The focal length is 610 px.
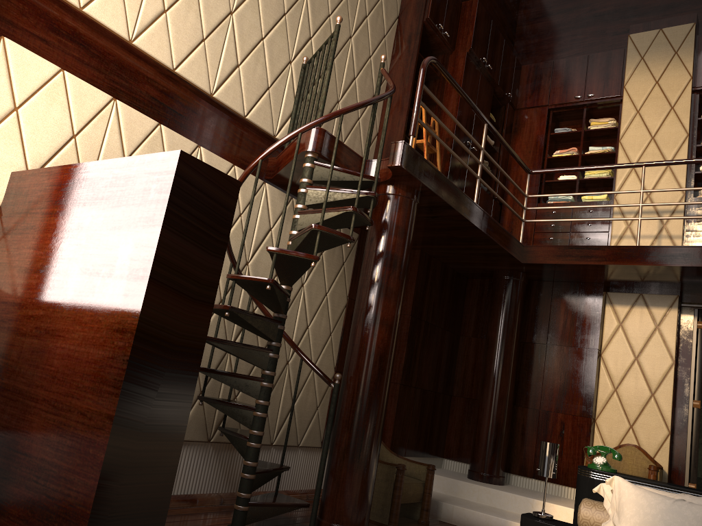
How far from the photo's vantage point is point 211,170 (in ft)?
7.35

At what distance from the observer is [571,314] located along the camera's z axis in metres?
5.66

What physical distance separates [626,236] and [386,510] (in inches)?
133

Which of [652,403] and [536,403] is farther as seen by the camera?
[536,403]

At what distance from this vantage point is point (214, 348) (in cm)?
369

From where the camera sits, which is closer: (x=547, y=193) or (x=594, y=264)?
(x=594, y=264)

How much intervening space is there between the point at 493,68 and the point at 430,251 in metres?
2.13

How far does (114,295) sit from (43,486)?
0.68 m

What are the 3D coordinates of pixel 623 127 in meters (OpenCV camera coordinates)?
(2.67, -1.33, 5.95)

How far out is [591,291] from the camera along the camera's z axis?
18.4ft

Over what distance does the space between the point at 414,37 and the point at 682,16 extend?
2766 mm

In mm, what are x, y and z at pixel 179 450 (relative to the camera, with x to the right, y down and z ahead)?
(-604, 663, 2148)

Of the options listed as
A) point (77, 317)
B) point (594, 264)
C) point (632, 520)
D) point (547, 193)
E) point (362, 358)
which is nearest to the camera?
point (77, 317)

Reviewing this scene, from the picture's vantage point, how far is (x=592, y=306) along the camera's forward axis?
557cm

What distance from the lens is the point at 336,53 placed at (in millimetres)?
4843

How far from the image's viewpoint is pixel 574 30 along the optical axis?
6968 mm

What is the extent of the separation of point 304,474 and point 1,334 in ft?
9.04

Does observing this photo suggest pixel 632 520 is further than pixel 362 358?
No

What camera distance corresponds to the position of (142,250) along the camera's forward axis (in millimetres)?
2091

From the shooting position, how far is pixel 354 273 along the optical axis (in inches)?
201

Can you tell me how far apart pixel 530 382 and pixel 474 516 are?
158 cm

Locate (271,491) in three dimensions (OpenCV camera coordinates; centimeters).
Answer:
(-57, 163, 433)

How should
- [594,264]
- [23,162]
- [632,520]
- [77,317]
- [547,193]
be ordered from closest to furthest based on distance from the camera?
[77,317]
[632,520]
[23,162]
[594,264]
[547,193]
